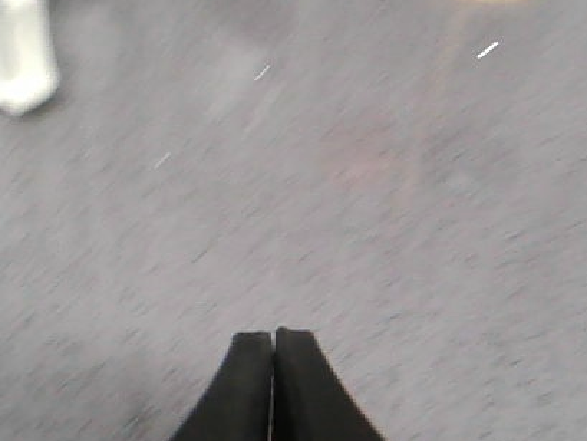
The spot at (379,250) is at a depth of 33 cm.
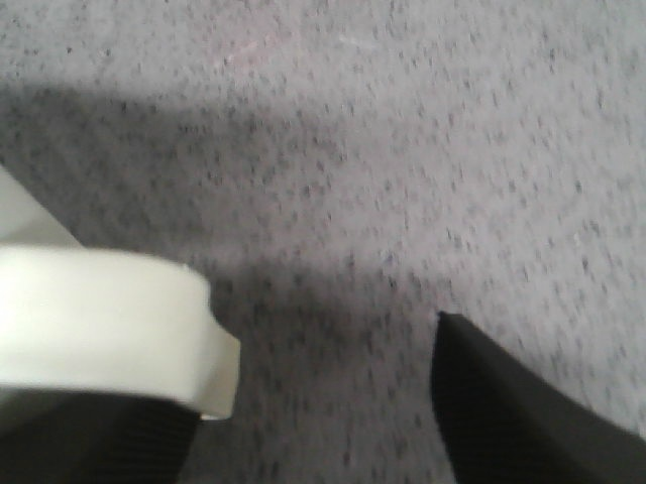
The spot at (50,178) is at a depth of 17 cm.
